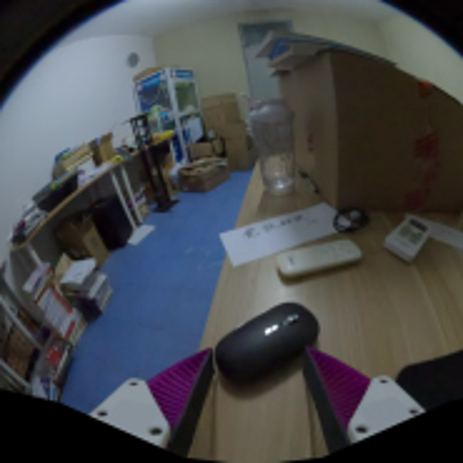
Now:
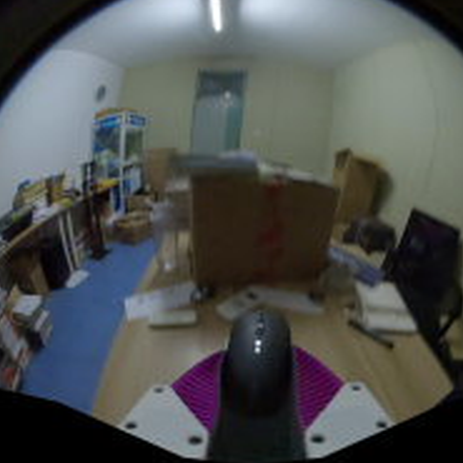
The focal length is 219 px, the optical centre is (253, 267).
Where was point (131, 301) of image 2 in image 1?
[233, 236]
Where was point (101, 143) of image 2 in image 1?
[147, 101]
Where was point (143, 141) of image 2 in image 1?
[196, 91]
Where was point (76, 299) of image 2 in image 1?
[141, 255]
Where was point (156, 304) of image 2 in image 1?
[279, 236]
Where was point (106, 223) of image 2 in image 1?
[169, 174]
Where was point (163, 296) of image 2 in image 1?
[288, 224]
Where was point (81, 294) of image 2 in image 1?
[147, 249]
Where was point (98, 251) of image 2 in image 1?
[164, 203]
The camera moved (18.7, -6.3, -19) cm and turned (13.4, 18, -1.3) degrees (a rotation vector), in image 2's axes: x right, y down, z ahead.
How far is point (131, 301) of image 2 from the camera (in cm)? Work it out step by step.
Match in image 1: (233, 236)
Lens distortion: too large to triangulate
Depth ≈ 52.4 cm
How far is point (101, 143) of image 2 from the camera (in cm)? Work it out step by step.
Match in image 1: (147, 101)
Lens distortion: too large to triangulate
Depth ≈ 223.3 cm
